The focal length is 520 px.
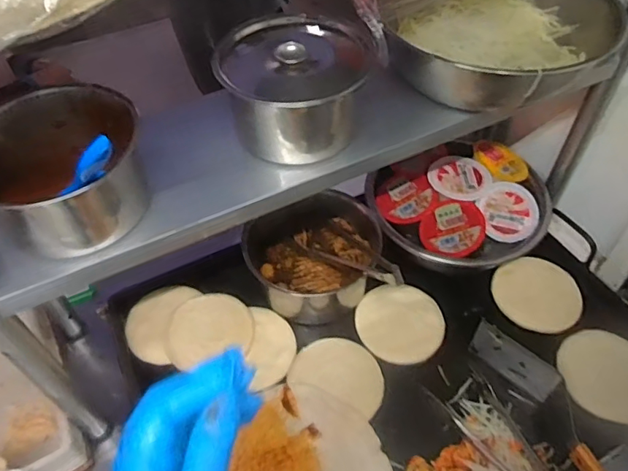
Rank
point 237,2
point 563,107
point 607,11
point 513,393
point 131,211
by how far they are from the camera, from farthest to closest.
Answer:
point 237,2 > point 563,107 > point 513,393 > point 607,11 > point 131,211

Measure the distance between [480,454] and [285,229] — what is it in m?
0.41

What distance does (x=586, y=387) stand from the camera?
0.70 metres

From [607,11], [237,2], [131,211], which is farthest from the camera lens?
[237,2]

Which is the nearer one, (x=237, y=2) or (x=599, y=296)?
(x=599, y=296)

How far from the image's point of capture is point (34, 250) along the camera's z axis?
0.46 meters

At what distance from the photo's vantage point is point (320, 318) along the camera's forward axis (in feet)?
2.49

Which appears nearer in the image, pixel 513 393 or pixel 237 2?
pixel 513 393

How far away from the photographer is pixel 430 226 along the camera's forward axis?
762 mm

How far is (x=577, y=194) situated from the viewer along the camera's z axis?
0.81 metres

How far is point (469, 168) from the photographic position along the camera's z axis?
2.596ft

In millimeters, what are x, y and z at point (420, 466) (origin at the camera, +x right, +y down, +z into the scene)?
(127, 275, 631)

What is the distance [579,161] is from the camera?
790mm

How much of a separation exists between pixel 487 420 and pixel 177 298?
46.7 centimetres

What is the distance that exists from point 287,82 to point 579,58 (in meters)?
0.36

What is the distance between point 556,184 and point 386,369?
1.348ft

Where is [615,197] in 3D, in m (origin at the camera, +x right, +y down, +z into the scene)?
(0.435, -0.055, 0.754)

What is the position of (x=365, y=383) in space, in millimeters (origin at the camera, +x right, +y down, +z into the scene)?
(67, 194, 689)

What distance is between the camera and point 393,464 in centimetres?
64.3

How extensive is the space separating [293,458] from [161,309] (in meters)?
0.29

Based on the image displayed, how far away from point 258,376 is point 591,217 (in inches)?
21.78

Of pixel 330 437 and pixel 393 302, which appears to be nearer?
pixel 330 437

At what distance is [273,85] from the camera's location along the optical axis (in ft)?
1.62
